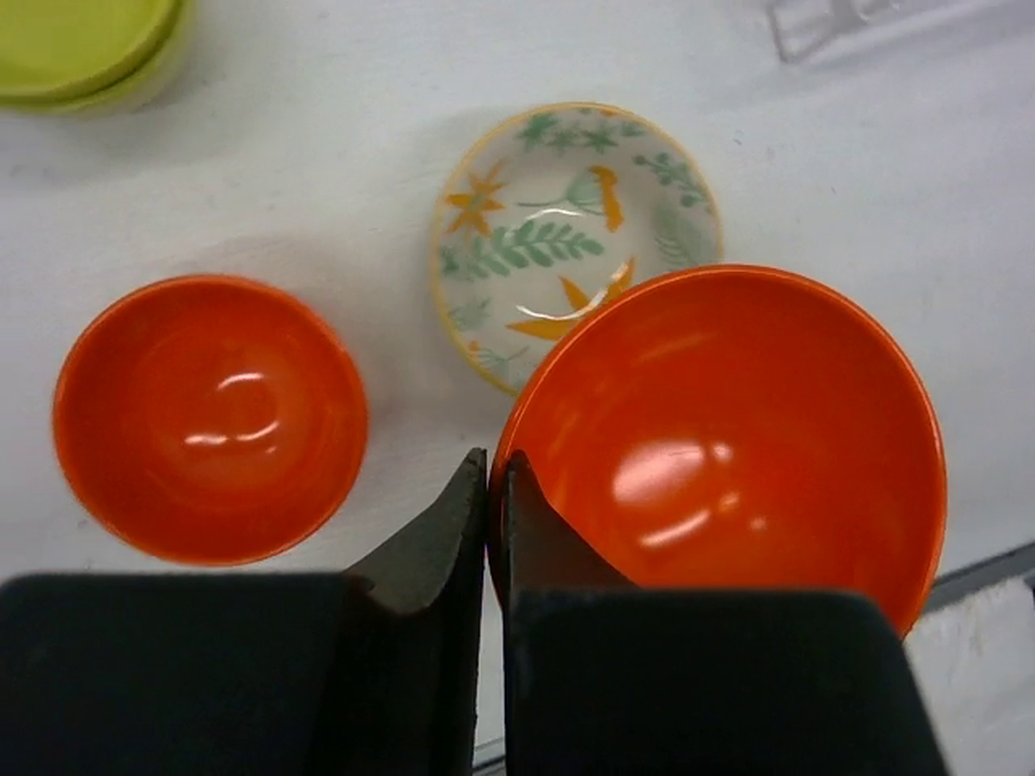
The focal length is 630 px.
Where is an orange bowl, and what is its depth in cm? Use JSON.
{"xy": [211, 404], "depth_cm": 26.5}
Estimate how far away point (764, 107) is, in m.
0.333
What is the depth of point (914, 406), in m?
0.152
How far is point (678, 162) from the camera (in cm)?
25.5
